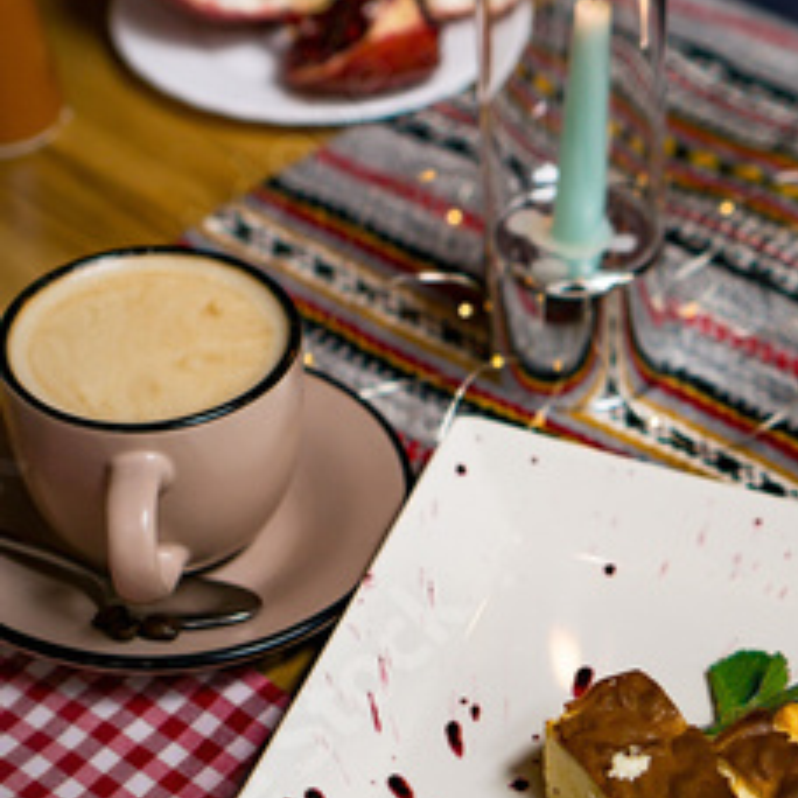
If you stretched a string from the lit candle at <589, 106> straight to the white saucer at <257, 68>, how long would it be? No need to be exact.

Straight line: 208 mm.

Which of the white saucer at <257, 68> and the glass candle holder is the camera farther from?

That would be the white saucer.

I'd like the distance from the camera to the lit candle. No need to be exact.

Close to 893 mm.

